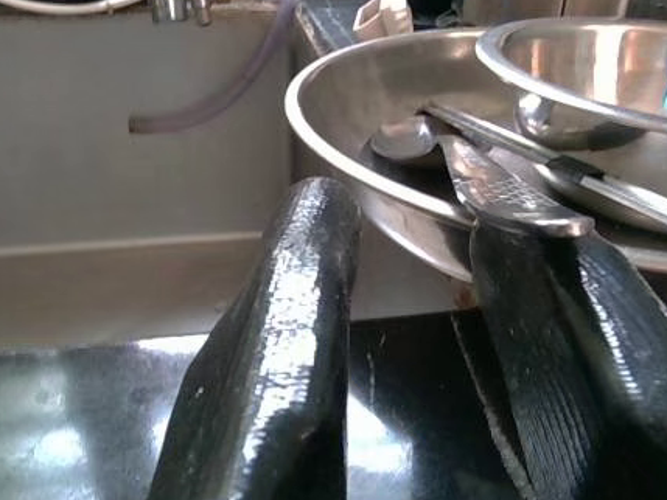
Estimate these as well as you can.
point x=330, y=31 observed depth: 39.6 centimetres
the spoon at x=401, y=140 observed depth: 21.1 centimetres
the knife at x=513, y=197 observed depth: 9.5 centimetres
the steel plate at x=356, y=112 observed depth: 22.1 centimetres
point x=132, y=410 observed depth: 12.3 centimetres
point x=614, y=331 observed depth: 6.6 centimetres
